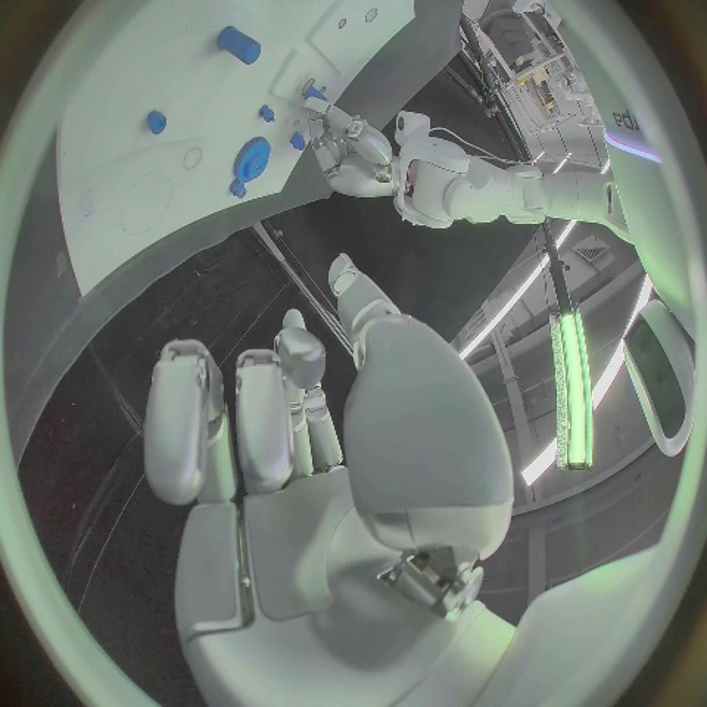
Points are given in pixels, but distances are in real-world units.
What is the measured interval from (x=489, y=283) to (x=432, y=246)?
1.657ft

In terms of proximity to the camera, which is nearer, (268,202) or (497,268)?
(268,202)

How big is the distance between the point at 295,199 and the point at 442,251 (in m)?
0.959

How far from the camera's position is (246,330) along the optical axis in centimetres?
79.0

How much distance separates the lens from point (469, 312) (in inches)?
48.15

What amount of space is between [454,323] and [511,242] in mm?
663

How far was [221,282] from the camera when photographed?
68.7cm

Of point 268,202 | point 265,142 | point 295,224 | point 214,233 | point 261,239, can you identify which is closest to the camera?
point 265,142

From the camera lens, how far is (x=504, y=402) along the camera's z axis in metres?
2.206

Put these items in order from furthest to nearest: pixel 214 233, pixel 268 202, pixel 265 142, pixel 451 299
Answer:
pixel 451 299
pixel 268 202
pixel 214 233
pixel 265 142

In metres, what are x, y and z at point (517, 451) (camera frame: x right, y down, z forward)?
(2.208, 1.022, 1.870)

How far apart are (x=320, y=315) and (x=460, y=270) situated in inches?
36.55

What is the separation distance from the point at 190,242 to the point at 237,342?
575 mm

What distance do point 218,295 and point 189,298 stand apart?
123mm

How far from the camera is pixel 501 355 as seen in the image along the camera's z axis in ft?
7.347

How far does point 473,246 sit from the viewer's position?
1059 mm

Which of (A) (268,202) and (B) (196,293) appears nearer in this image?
(A) (268,202)

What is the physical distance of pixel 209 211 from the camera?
228 millimetres

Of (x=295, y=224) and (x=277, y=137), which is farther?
(x=295, y=224)

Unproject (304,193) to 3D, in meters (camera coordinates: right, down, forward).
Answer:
(-0.126, -0.380, 0.513)

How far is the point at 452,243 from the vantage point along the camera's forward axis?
3.480 feet

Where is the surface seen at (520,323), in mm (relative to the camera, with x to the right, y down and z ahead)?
(2719, -367, 2380)

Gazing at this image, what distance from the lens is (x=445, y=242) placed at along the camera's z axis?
1061 mm
